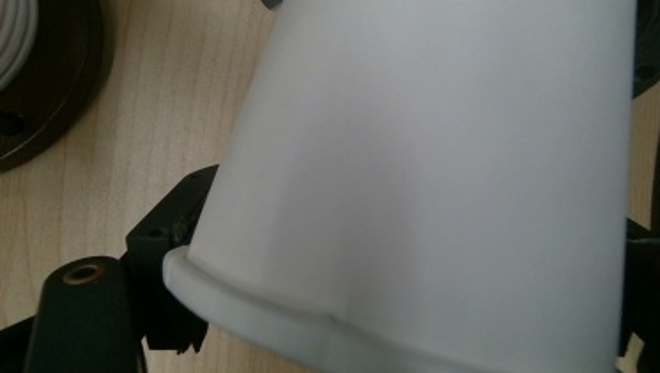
Q: Is the distance from the camera to the cup near (432, 165) smaller than the distance from the camera to the spot at pixel (53, 152)? True or false?
A: True.
Q: distance camera the spot at pixel (52, 225)
Answer in mm.
A: About 140 mm.
Q: Of the spot at pixel (78, 214) and the spot at pixel (464, 327), which lies nearer to the camera?
A: The spot at pixel (464, 327).
